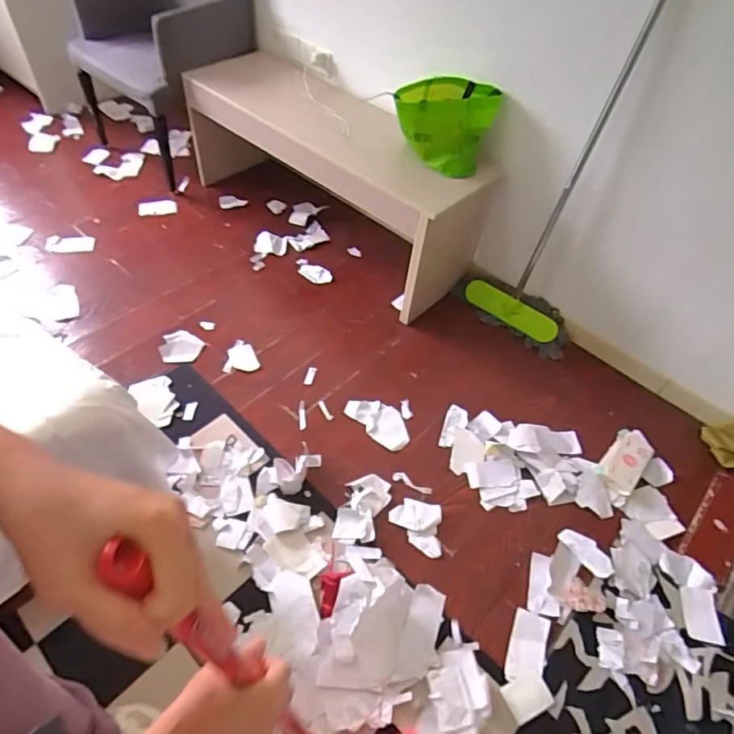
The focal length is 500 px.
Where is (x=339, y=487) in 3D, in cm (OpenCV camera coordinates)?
(-7.5, 33.6, 140.0)

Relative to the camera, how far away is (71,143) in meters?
2.351

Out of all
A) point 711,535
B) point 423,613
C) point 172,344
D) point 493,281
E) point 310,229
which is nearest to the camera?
point 423,613

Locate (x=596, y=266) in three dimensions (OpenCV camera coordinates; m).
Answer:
(0.765, -0.335, 1.674)

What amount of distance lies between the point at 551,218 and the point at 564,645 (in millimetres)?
1239

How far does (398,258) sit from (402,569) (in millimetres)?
1156

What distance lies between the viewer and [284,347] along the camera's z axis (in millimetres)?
1733

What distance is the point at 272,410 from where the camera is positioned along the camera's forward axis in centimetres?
154.1

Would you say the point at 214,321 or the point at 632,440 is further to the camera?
the point at 214,321

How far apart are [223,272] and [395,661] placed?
59.27 inches

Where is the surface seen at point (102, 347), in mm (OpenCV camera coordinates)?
(-889, -67, 1691)

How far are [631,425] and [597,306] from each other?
1.377 feet

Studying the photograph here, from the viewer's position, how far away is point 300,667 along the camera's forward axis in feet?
3.626

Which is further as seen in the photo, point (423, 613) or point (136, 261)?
point (136, 261)

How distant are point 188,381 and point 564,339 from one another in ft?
4.262

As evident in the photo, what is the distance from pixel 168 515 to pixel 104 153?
2606 millimetres

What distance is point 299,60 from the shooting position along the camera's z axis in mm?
1988

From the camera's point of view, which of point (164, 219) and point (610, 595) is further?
point (164, 219)

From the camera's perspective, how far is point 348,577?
4.038 ft

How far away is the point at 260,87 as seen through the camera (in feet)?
6.903

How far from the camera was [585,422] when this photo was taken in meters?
1.621

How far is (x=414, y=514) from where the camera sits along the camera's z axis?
53.95 inches

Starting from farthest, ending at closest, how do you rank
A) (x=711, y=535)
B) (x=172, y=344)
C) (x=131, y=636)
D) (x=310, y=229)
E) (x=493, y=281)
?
(x=310, y=229)
(x=493, y=281)
(x=172, y=344)
(x=711, y=535)
(x=131, y=636)
